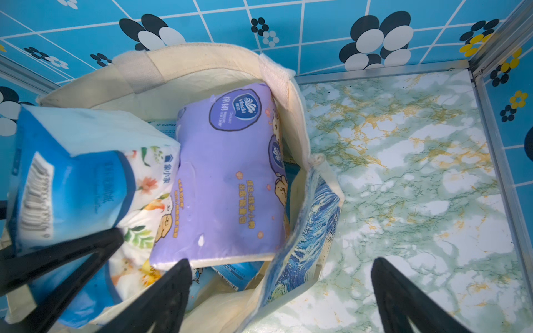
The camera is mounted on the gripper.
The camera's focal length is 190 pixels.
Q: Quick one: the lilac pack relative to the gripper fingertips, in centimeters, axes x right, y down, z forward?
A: (-3.5, -1.3, 2.5)
